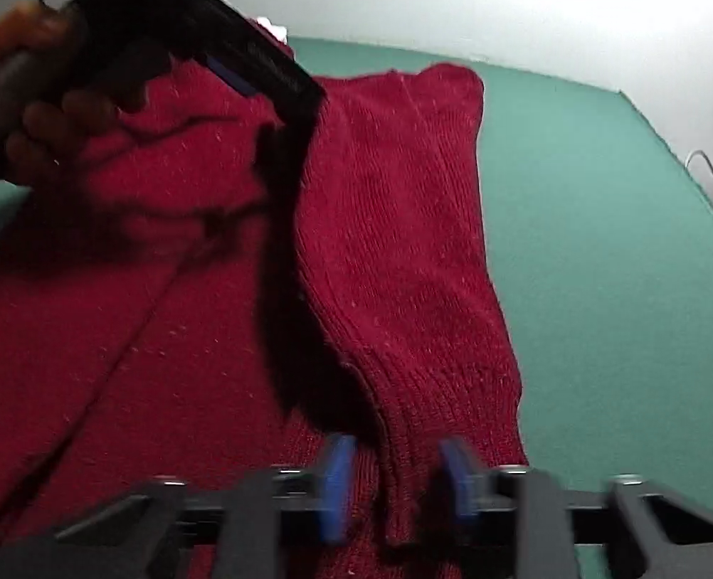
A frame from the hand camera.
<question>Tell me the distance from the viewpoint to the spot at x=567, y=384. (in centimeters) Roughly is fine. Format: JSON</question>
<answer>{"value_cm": 22}</answer>
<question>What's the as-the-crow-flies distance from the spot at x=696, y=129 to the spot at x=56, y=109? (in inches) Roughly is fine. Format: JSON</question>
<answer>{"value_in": 34}</answer>
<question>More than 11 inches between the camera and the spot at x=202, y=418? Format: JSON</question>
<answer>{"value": false}</answer>
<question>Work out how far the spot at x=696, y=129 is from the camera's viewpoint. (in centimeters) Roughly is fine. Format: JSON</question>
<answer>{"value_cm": 71}</answer>
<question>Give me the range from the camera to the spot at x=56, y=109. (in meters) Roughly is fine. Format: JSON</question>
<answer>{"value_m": 0.22}</answer>
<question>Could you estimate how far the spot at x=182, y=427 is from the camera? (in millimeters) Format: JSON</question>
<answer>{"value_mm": 160}</answer>
